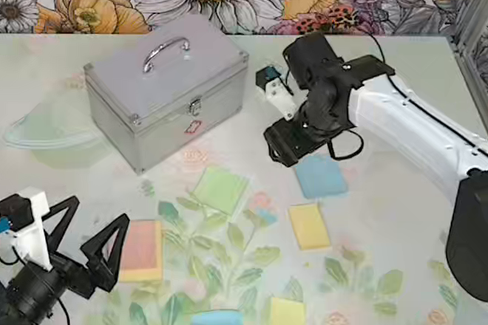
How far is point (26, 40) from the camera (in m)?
1.247
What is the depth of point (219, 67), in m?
0.989
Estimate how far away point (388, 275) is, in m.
0.905
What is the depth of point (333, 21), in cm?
125.7
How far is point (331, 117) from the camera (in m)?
0.751
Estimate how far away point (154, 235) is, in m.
0.937
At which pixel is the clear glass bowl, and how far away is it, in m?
(65, 132), 1.080 m
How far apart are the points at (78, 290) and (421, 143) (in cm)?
41.8
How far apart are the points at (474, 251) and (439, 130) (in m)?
0.121
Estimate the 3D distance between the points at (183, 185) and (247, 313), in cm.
24.7
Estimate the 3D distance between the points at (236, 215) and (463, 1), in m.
0.701
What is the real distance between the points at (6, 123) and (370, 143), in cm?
70.3
